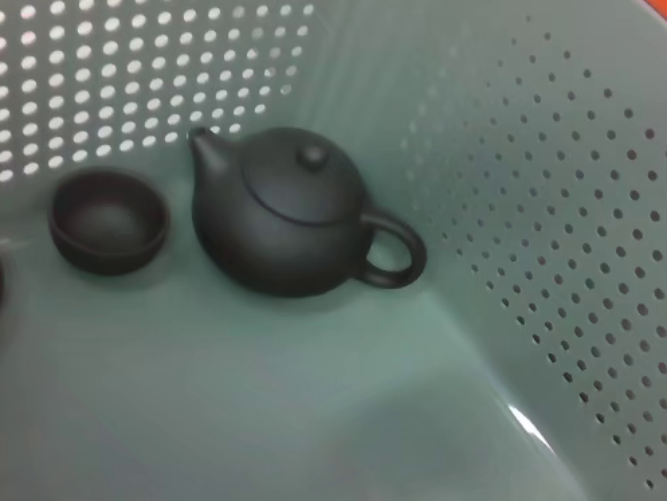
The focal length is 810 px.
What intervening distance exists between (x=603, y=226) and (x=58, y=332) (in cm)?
21.1

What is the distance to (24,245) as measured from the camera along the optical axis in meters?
0.336

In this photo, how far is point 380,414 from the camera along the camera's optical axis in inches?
13.35

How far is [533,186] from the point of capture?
32.2cm

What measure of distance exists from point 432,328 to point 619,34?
6.15 inches

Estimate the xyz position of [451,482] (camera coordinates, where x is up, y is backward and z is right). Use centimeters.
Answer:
(-9.4, -32.9, 4.8)

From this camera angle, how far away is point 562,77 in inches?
11.67

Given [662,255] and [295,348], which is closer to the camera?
[662,255]

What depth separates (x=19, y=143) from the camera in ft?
1.026

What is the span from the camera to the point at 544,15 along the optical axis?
295 mm

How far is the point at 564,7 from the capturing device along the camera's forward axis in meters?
0.288

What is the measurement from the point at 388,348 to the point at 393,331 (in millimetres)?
10

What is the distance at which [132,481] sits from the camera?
29.2cm

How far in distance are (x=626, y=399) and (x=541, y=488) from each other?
5.4cm

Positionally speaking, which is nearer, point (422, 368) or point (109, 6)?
point (109, 6)

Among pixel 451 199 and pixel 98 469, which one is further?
pixel 451 199

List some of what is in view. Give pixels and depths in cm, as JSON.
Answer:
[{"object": "black teapot", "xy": [283, 211], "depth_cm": 33.5}, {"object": "bin", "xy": [584, 216], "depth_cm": 30.8}]

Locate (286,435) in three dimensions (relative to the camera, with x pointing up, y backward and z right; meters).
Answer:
(-0.074, -0.320, -0.019)
